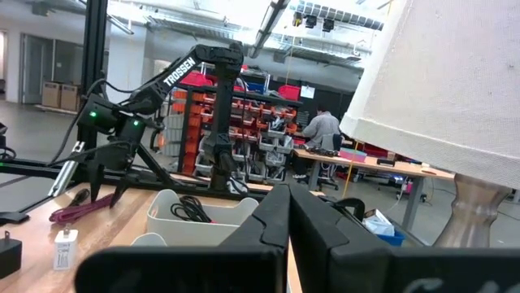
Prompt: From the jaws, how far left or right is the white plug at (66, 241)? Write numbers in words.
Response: Left: twenty-nine centimetres.

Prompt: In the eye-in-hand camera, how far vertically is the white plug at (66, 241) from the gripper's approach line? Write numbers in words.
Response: Down: twenty centimetres.

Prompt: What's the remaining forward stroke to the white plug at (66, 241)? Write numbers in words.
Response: Twenty centimetres.

